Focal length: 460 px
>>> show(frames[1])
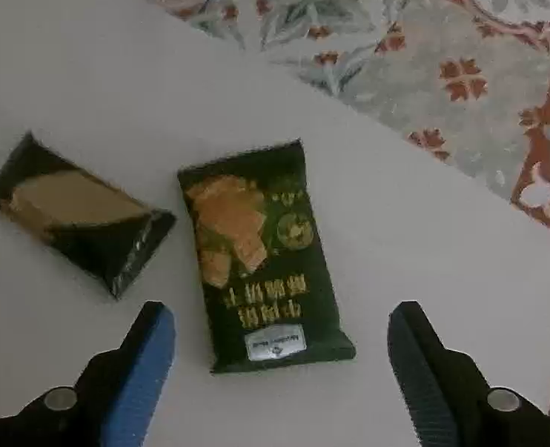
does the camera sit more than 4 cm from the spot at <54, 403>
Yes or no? Yes.
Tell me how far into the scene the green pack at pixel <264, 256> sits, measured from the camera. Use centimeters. 16.7 cm.
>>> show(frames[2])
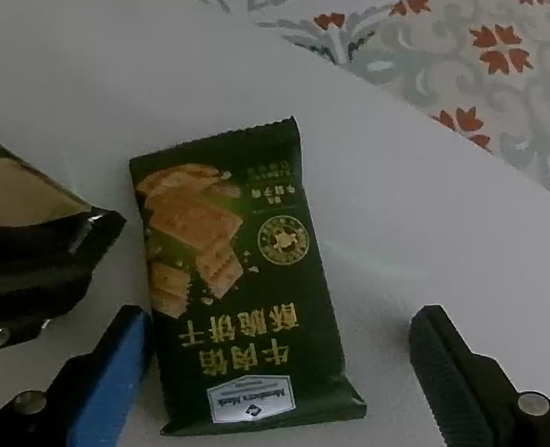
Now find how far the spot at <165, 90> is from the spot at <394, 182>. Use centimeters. 8.3 cm.
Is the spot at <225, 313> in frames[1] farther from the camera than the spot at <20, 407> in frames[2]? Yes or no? Yes.
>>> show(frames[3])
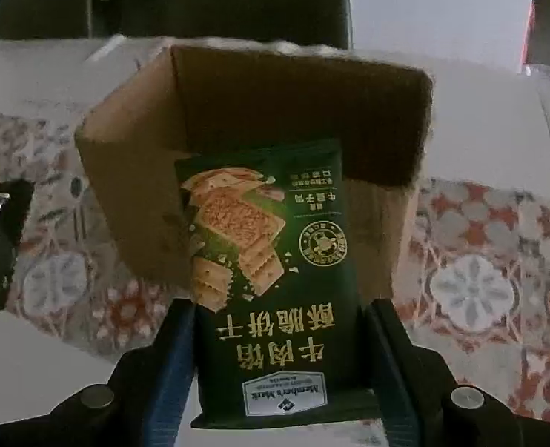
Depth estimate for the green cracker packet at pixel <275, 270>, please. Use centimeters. 11.9 cm.
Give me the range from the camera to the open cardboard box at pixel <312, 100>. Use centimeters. 37.1 cm.
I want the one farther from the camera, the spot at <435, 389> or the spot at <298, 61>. The spot at <298, 61>.
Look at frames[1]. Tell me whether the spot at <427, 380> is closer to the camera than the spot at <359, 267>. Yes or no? Yes.
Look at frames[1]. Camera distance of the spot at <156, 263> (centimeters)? 17.8 cm.
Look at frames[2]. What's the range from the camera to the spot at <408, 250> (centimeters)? 13.1 cm.
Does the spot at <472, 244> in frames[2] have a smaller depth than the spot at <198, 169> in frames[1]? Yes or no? Yes.
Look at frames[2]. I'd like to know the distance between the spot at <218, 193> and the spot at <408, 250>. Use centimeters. 5.7 cm.
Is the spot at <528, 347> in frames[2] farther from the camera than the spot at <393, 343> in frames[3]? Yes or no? Yes.
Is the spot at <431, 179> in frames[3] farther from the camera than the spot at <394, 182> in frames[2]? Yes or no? Yes.
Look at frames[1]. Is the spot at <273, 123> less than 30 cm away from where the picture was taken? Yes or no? Yes.
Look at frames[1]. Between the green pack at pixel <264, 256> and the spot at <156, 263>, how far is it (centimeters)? 4.4 cm.
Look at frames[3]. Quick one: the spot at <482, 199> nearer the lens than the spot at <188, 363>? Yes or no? No.
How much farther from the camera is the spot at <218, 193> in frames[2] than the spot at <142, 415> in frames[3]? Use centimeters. 5.2 cm.
